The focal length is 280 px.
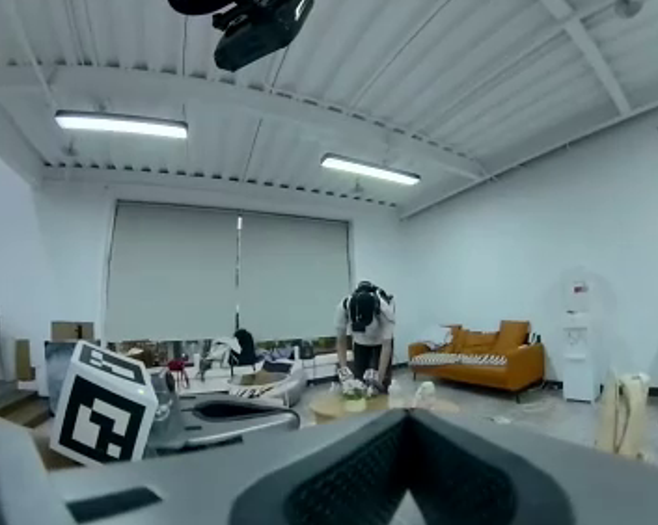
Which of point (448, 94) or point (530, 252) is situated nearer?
point (448, 94)

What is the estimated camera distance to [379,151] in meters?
3.008

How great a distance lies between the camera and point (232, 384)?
122.07 inches

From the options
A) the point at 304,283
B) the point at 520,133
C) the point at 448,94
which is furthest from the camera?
the point at 304,283

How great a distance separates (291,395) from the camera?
294.5cm

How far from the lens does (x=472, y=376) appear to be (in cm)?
254.5

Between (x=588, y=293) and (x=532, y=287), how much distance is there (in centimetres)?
72.7

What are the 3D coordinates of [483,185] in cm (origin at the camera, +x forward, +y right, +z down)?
(319.5, 195.1, -103.7)

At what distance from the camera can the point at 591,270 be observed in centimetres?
190.4

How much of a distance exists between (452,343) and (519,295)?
3.603 feet

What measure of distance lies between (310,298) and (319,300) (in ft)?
0.482

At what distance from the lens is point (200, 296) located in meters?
3.837

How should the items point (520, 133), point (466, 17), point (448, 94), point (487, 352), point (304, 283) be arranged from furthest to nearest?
point (304, 283) → point (487, 352) → point (520, 133) → point (448, 94) → point (466, 17)

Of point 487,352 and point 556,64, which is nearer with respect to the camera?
point 556,64

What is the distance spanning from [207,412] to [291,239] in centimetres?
412.4

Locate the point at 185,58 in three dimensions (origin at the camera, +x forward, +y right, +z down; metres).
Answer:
(1.805, -1.122, -1.453)

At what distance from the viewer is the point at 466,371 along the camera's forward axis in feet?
8.581

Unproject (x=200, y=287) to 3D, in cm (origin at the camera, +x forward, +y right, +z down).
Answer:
(385.2, -175.2, 32.8)

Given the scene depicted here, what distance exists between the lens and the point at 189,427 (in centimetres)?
20.0

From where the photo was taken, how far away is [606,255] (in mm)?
1771

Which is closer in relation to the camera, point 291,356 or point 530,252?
point 530,252

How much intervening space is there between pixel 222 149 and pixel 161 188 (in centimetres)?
126.5

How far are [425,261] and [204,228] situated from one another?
326.0 centimetres
